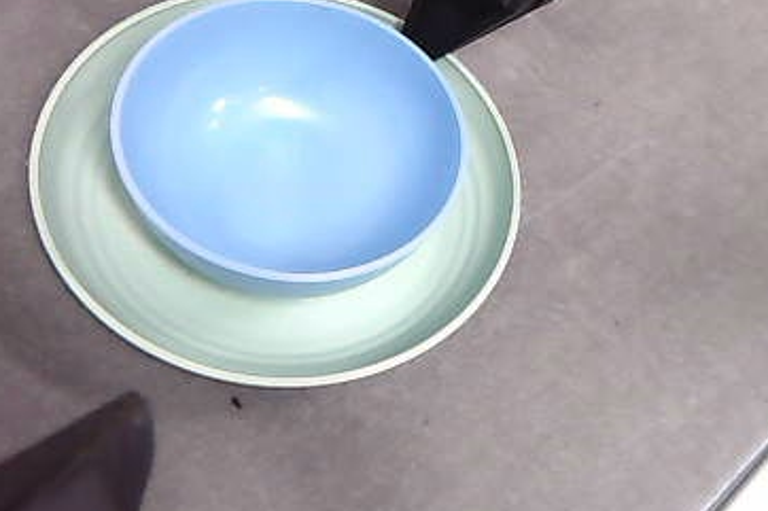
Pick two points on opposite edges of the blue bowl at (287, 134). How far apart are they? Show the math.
Actual span ~ 14.1 cm
Opposite edges: (153, 230), (421, 51)
Apparent span = sqrt((421 - 153)**2 + (230 - 51)**2) = 322 px
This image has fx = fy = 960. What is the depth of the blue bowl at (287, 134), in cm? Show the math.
Distance = focal length * actual span / apparent span = 960 * 14.1 / 322 = 42.0 cm
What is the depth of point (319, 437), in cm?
37.7
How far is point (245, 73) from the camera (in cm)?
43.7
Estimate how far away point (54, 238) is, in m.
0.371
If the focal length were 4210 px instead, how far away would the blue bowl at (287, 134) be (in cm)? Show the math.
Distance = focal length * actual span / apparent span = 4210 * 14.1 / 322 = 184.4 cm
